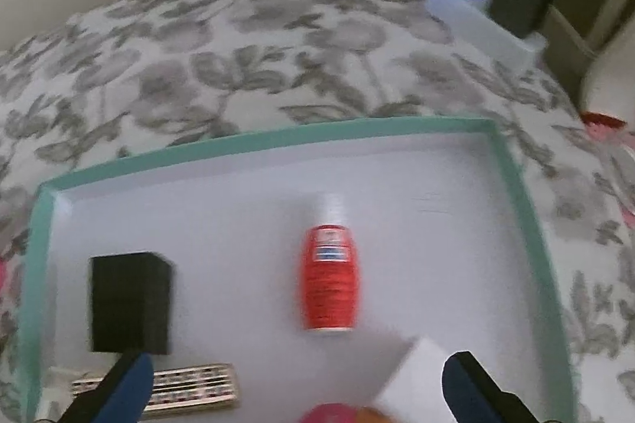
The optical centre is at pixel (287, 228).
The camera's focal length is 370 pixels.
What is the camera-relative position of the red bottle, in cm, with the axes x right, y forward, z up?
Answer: (1.6, 17.0, -1.4)
